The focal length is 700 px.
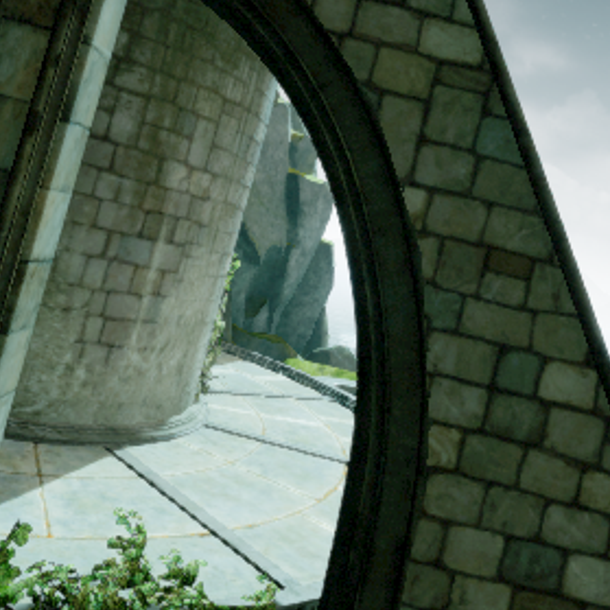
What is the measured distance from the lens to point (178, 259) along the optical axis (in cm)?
1035

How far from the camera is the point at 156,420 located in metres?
11.0

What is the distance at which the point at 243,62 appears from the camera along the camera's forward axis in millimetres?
10255

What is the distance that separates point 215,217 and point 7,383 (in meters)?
5.93

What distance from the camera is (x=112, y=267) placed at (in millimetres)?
9691

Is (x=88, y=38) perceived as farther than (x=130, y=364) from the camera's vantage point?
No

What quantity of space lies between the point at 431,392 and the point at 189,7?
7033 millimetres

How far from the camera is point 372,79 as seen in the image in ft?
15.1

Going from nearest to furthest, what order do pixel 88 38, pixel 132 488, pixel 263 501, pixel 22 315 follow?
pixel 88 38 < pixel 22 315 < pixel 132 488 < pixel 263 501

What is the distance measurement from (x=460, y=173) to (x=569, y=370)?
1.51 metres

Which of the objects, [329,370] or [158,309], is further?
[329,370]

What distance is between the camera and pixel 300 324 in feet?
77.9

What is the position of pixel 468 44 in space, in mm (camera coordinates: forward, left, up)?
(4584, -1136, 1808)

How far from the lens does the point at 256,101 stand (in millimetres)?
10882

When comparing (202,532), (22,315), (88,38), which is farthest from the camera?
(202,532)

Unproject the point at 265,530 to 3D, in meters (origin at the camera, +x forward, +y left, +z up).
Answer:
(8.73, 0.45, -2.53)

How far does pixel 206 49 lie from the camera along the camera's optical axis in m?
9.67

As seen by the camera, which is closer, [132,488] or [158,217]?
[132,488]

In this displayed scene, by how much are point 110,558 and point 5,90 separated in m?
4.22

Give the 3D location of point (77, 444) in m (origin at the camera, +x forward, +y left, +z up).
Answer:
(9.71, 2.99, -1.75)

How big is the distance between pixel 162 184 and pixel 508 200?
6223 mm

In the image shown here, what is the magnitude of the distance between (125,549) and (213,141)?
19.0 feet

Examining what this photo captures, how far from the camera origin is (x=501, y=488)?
4886mm
